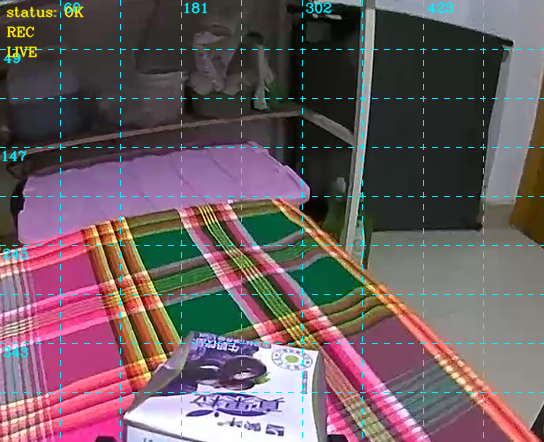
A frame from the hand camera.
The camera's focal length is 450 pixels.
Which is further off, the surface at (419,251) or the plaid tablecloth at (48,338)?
Of the surface at (419,251) and the plaid tablecloth at (48,338), the camera is farther from the surface at (419,251).

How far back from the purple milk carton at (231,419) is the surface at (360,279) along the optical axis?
The depth gap between the purple milk carton at (231,419) and the farther surface at (360,279) is 16.5 centimeters.

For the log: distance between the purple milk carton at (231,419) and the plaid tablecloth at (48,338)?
distance from the purple milk carton at (231,419) to the plaid tablecloth at (48,338) is roughly 14.8 centimeters

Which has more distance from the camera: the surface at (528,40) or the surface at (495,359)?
Of the surface at (495,359) and the surface at (528,40), the more distant from the viewpoint is the surface at (528,40).

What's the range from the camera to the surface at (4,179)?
The scene depth at the surface at (4,179) is 98.3 centimeters.

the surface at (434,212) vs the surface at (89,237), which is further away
Of the surface at (434,212) and the surface at (89,237), the camera is farther from the surface at (434,212).

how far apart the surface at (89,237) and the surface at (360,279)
The vector from the surface at (89,237) to the surface at (360,279) has a length of 17.6 centimeters.

